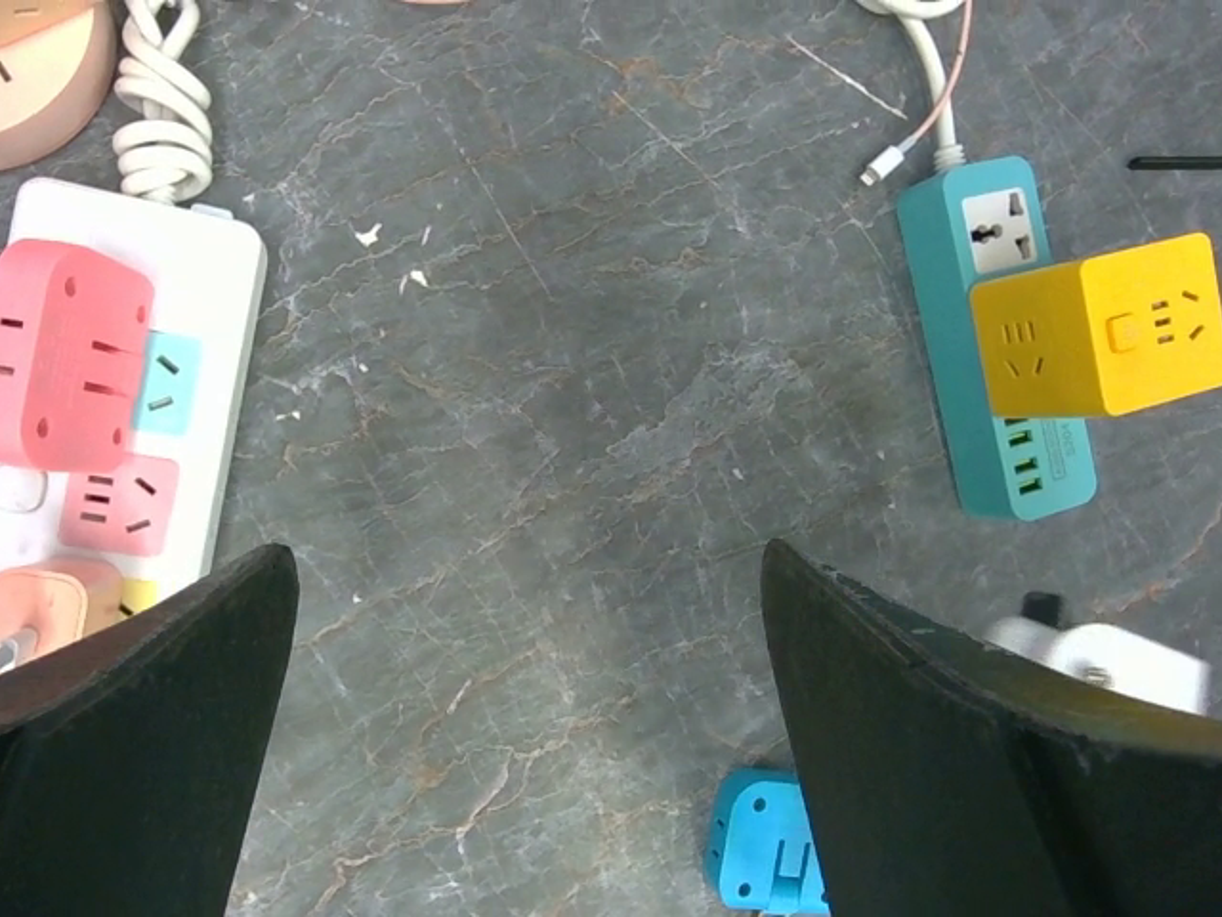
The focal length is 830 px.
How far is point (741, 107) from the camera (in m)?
0.36
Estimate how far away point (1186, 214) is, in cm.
42.2
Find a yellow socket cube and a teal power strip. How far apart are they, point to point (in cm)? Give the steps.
Yellow socket cube: at (1098, 325), depth ~ 29.8 cm
Teal power strip: at (970, 214), depth ~ 35.5 cm
Difference across the image ~ 6.0 cm
Depth difference = 35.5 - 29.8 = 5.7 cm
Straight-line distance = sqrt(difference across the image**2 + depth difference**2) = sqrt(6.0**2 + 5.7**2) = 8.3 cm
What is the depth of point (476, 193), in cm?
33.5
